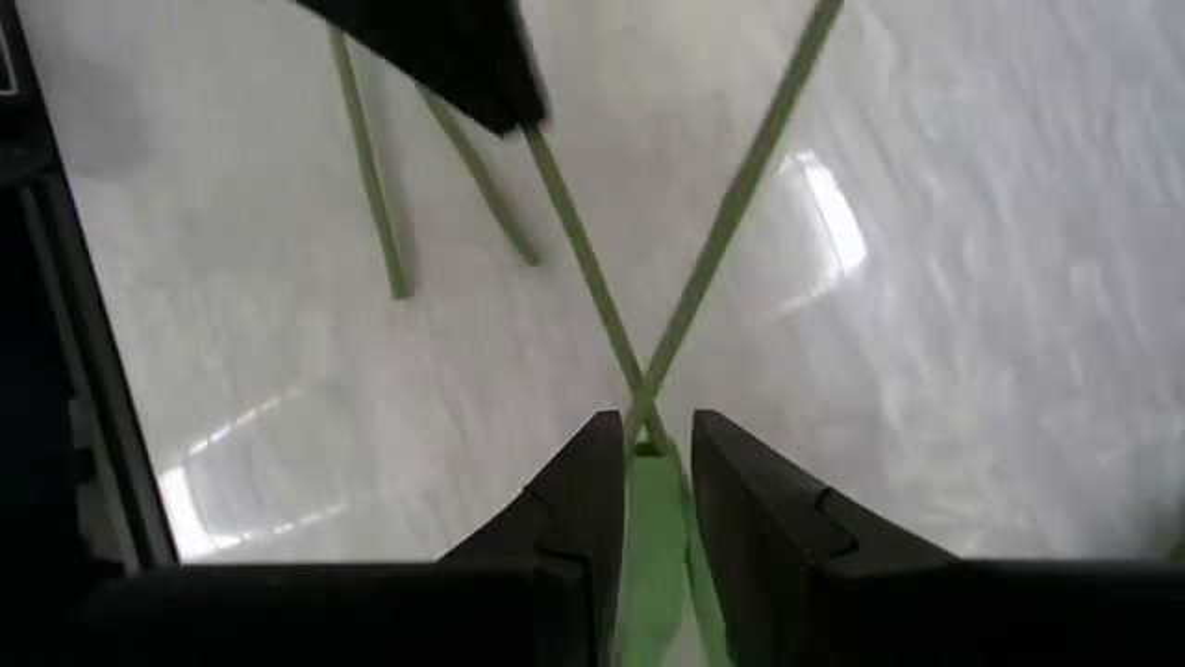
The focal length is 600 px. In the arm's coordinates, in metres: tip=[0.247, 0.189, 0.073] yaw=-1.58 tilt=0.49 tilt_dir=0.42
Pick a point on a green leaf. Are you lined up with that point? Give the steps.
Green leaf: at (647, 538)
Spot straight below the gripper: (689, 418)
Error right in the picture ≈ -0.013 m
Error up in the picture ≈ -0.036 m
Picture right, in the arm's axes = (cos(yaw), sin(yaw)) = (cos(-1.58), sin(-1.58)) = (-0.009, -1.000)
Picture up, in the arm's axes = (-sin(yaw), cos(yaw)) = (1.000, -0.009)
Move = error right × picture right + error up × picture up = -0.013 × (-0.009, -1.000) + (-0.036) × (1.000, -0.009) = (-0.036, 0.013) m
New position = tip + move = (0.247, 0.189) + (-0.036, 0.013) = (0.211, 0.202) m
Length of the move = √((-0.036)² + 0.013²) = 0.038 m
Lined up (within 0.02 m)? 0.038 ≥ 0.02, so no
